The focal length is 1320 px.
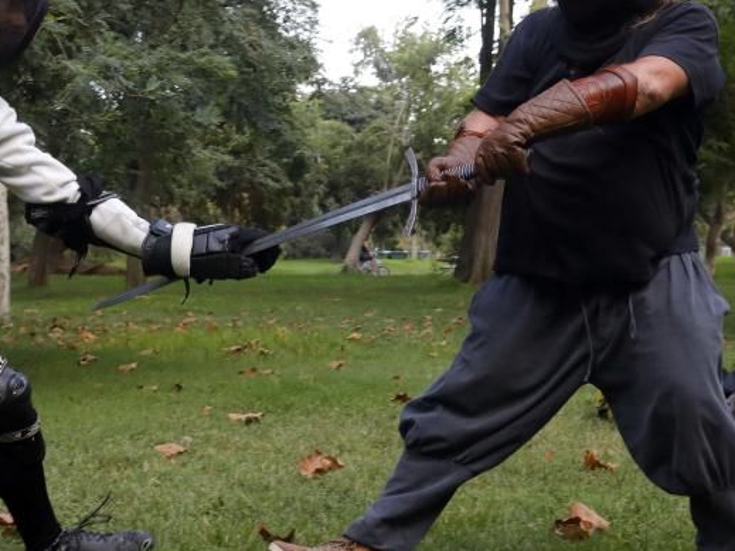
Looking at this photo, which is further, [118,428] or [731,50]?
[731,50]

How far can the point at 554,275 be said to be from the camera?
13.8 feet

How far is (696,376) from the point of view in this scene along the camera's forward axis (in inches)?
161

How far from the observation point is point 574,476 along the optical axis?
6299mm

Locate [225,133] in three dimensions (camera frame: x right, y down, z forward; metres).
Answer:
(-2.49, -2.49, 23.08)

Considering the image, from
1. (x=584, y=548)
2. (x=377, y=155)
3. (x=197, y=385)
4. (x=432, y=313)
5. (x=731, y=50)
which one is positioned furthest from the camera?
(x=377, y=155)

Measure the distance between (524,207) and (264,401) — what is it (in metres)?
5.21

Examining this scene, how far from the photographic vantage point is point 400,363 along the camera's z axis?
11.7 meters

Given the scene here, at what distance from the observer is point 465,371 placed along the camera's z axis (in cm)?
434

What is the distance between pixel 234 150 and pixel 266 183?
1.33 metres

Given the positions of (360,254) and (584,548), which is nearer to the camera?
(584,548)

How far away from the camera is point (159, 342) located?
13.9 metres

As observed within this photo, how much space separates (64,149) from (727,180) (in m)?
29.3

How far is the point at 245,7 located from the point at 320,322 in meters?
4.23

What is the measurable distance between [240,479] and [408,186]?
2.66 metres

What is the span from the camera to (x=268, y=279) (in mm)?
34754

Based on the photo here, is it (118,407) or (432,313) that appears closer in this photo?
(118,407)

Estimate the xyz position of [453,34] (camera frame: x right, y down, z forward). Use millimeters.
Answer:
(1942, -5423, 29841)

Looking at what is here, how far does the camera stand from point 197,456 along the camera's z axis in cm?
689

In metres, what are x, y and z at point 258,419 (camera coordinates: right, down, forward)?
(-0.68, 0.90, 8.30)

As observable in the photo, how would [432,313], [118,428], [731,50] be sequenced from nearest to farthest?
[118,428] < [432,313] < [731,50]

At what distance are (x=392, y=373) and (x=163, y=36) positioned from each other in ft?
14.0

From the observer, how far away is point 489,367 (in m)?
4.31
